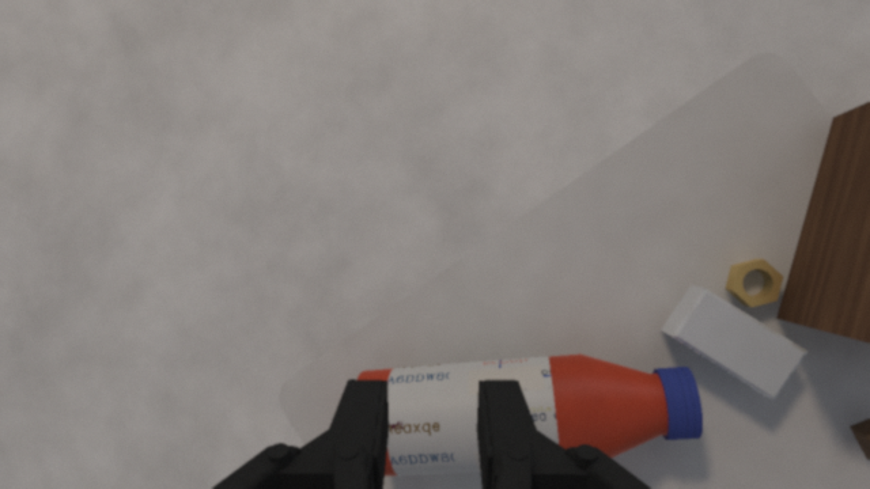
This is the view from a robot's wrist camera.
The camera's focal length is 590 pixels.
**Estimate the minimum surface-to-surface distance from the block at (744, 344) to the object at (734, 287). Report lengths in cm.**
0.5cm

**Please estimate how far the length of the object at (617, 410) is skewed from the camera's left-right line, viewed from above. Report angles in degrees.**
6°

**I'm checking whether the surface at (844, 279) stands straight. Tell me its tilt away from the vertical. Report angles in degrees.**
0°

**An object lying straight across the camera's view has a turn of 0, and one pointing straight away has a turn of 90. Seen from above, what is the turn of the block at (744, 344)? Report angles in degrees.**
33°

